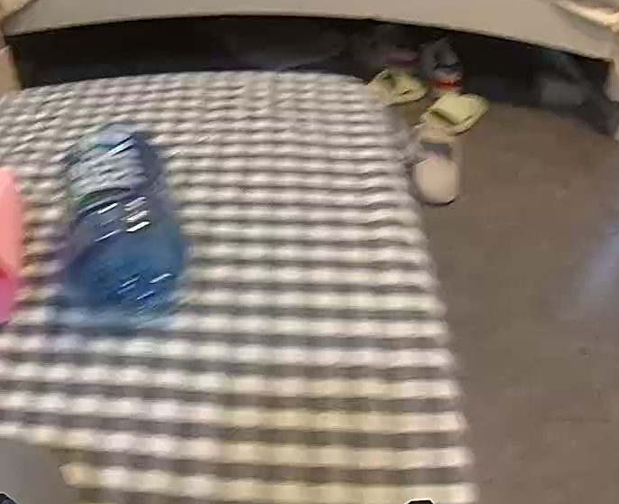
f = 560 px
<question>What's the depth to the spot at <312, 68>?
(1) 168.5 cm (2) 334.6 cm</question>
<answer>(1) 168.5 cm</answer>
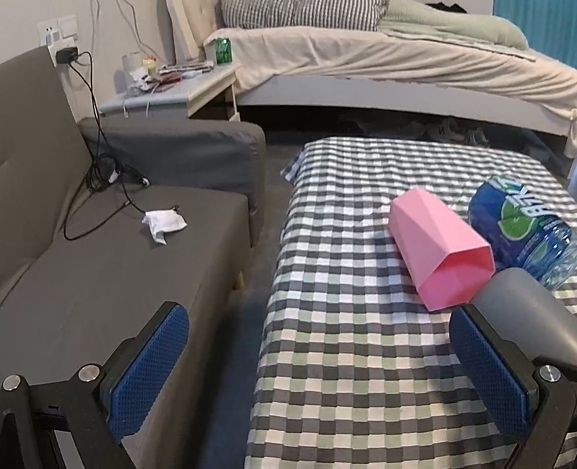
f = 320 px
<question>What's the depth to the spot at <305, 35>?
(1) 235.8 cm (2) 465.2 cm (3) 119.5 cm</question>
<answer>(3) 119.5 cm</answer>
